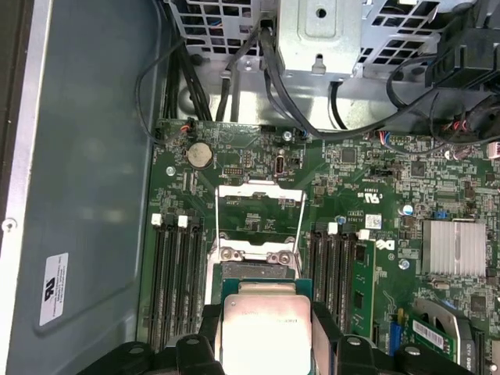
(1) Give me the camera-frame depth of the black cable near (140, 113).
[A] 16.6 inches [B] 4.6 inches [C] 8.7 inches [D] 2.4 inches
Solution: C
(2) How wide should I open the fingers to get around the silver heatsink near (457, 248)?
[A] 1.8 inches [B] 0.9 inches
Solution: A
